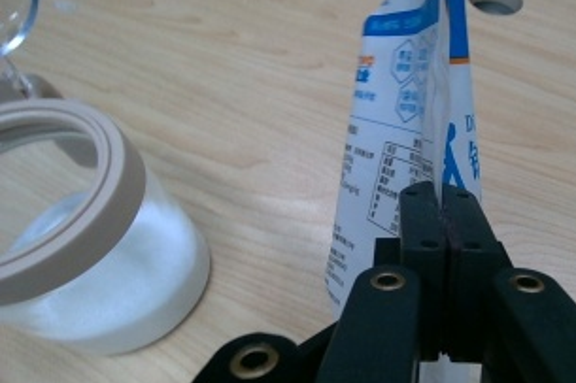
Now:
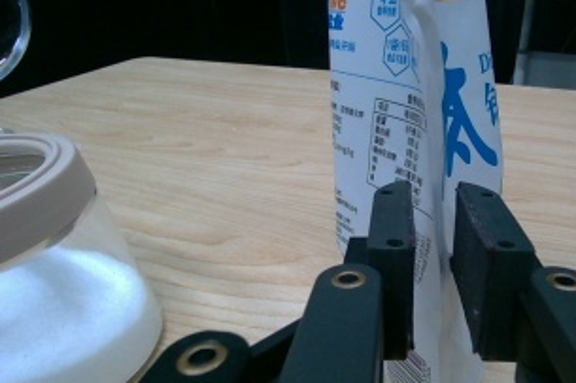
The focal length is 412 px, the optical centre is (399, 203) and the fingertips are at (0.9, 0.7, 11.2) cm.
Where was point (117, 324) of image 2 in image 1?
[178, 274]
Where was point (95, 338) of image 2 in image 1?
[163, 288]
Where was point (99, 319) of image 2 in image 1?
[163, 271]
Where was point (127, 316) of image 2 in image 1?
[185, 265]
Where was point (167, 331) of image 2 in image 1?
[213, 263]
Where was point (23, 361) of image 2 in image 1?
[113, 312]
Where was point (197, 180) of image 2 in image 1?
[214, 77]
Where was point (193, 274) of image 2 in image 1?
[226, 201]
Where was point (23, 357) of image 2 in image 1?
[113, 309]
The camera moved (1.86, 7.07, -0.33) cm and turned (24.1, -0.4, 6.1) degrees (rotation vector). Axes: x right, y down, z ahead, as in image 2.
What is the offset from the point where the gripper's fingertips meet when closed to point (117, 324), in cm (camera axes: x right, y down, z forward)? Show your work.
In image 1: (178, 274)
Lens distortion: small
With the camera's turn undone = (178, 274) rotated by (-24.1, 0.4, -6.1) degrees = (159, 509)
Shift in y = 509 - 324 = 185 px
Pixels from centre = 509 - 203 = 306 px
Depth = (focal length · move down - pixels from centre · move ahead) / shift = (412 · 7.07 - 306 · (-0.33)) / 185 = (2912.84 - (-100.98)) / 185 = 3013.82 / 185 = 16.3 cm
Right of the camera ≈ -11.3 cm
Down from the camera ≈ 4.9 cm
Offset = (right, down, depth) - fingertips = (-11.3, 4.9, 16.3) - (0.9, 0.7, 11.2) = (-12.2, 4.2, 5.1) cm
Between the fingers? no
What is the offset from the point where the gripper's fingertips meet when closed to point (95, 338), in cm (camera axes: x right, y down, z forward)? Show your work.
In image 1: (163, 288)
Lens distortion: small
With the camera's turn undone = (163, 288) rotated by (-24.1, 0.4, -6.1) degrees = (138, 532)
Shift in y = 532 - 338 = 194 px
Pixels from centre = 532 - 203 = 329 px
Depth = (focal length · move down - pixels from centre · move ahead) / shift = (412 · 7.07 - 329 · (-0.33)) / 194 = (2912.84 - (-108.57)) / 194 = 3021.41 / 194 = 15.6 cm
Right of the camera ≈ -11.7 cm
Down from the camera ≈ 5.2 cm
Offset = (right, down, depth) - fingertips = (-11.7, 5.2, 15.6) - (0.9, 0.7, 11.2) = (-12.6, 4.5, 4.4) cm
Between the fingers? no
